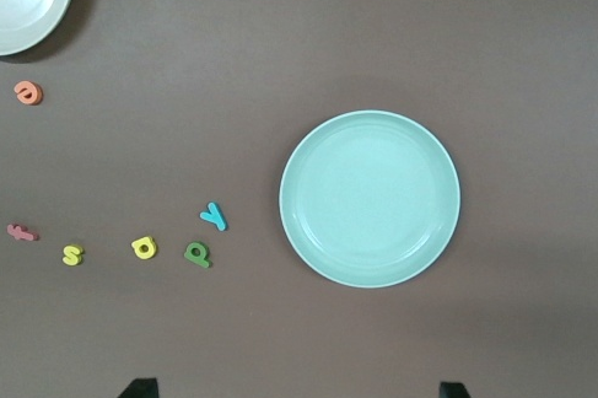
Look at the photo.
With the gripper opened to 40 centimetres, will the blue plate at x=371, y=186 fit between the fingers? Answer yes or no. yes
